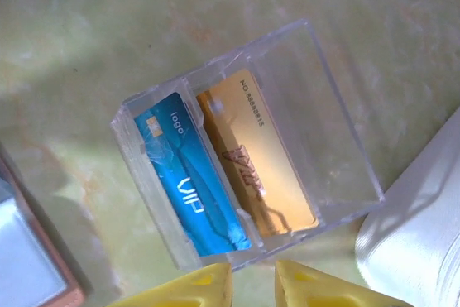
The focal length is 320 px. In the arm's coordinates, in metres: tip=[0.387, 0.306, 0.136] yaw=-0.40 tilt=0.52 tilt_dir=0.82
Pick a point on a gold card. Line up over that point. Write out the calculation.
Gold card: at (241, 130)
Going straight down, the gripper lands at: (223, 227)
Offset right in the picture ≈ 0.010 m
Offset up in the picture ≈ 0.052 m
Picture right, in the arm's axes = (cos(yaw), sin(yaw)) = (cos(-0.40), sin(-0.40)) = (0.921, -0.389)
Picture up, in the arm's axes = (-sin(yaw), cos(yaw)) = (0.389, 0.921)
Move = offset right × picture right + offset up × picture up = 0.010 × (0.921, -0.389) + 0.052 × (0.389, 0.921) = (0.029, 0.044) m
Target = tip + move = (0.387, 0.306) + (0.029, 0.044) = (0.416, 0.350) m
Length of the move = √(0.029² + 0.044²) = 0.053 m
Lined up before the move (within 0.02 m)? 0.053 ≥ 0.02, so no
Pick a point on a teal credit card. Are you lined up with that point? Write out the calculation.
Teal credit card: at (176, 151)
Going straight down, the gripper lands at: (223, 227)
Offset right in the picture ≈ -0.025 m
Offset up in the picture ≈ 0.041 m
Picture right, in the arm's axes = (cos(yaw), sin(yaw)) = (cos(-0.40), sin(-0.40)) = (0.921, -0.389)
Picture up, in the arm's axes = (-sin(yaw), cos(yaw)) = (0.389, 0.921)
Move = offset right × picture right + offset up × picture up = -0.025 × (0.921, -0.389) + 0.041 × (0.389, 0.921) = (-0.007, 0.047) m
Target = tip + move = (0.387, 0.306) + (-0.007, 0.047) = (0.380, 0.353) m
Length of the move = √((-0.007)² + 0.047²) = 0.048 m
Lined up (within 0.02 m)? 0.048 ≥ 0.02, so no
